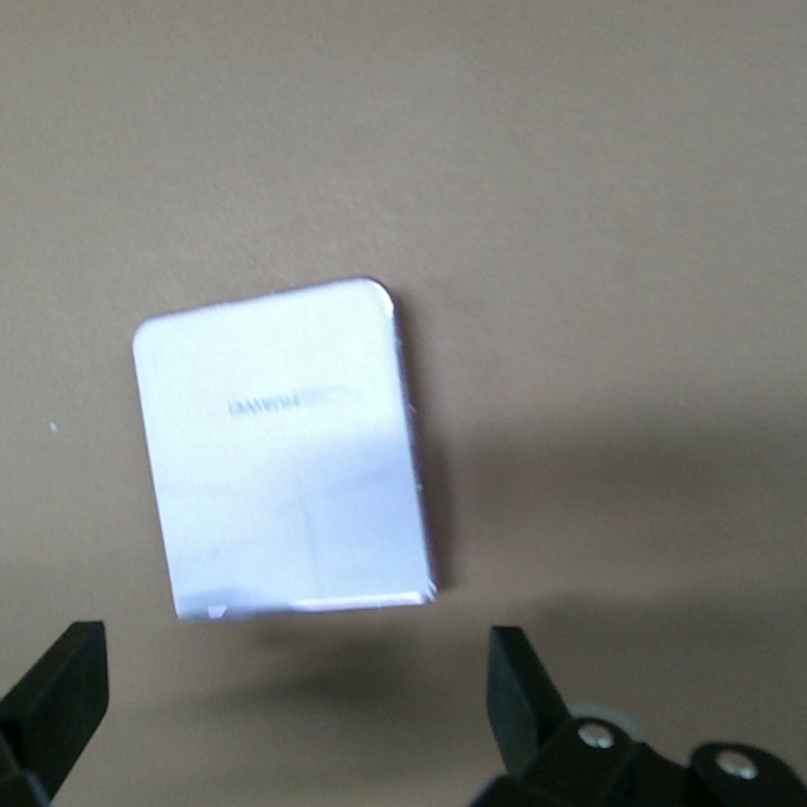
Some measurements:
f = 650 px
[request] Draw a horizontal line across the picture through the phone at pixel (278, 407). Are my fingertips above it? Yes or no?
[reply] No.
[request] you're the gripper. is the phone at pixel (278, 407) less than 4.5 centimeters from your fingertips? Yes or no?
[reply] No.
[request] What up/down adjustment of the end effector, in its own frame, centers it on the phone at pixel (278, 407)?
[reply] Up by 5.8 centimeters.
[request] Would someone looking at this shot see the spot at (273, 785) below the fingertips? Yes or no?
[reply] Yes.
